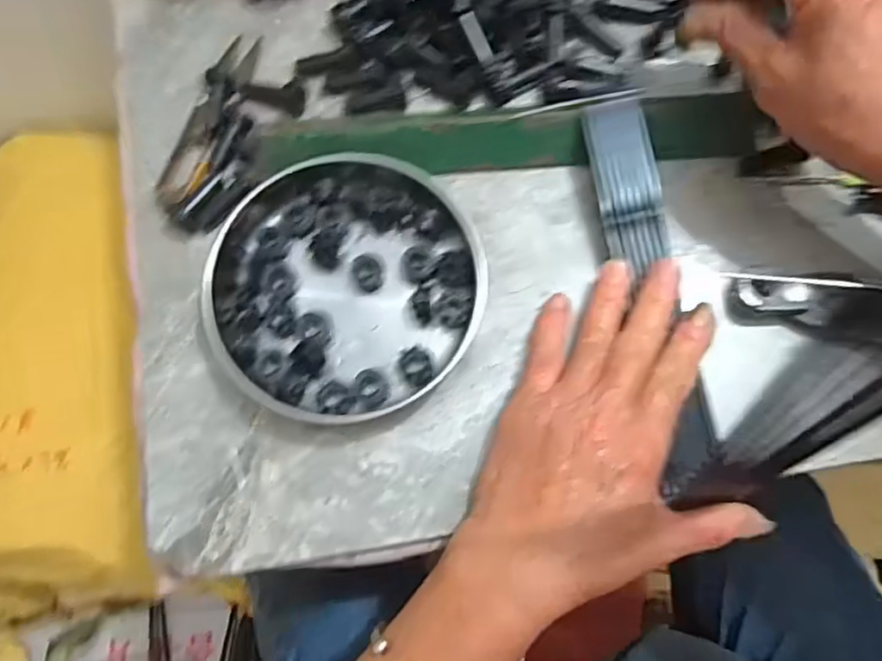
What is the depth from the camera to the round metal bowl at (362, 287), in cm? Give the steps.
Edge pixels: (199, 293), (488, 291)
True size across the view ~ 15.3 cm
Size in the image = sqrt((488 - 199)**2 + (293 - 291)**2) = 289 px
Focal length ~ 670 px
Distance = focal length * true size / size in the image = 670 * 15.3 / 289 = 35.5 cm
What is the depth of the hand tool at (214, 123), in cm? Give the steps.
Edge pixels: (261, 39), (178, 229)
True size across the view ~ 11.9 cm
Size in the image = sqrt((261 - 178)**2 + (229 - 39)**2) = 207 px
Distance = focal length * true size / size in the image = 670 * 11.9 / 207 = 38.5 cm
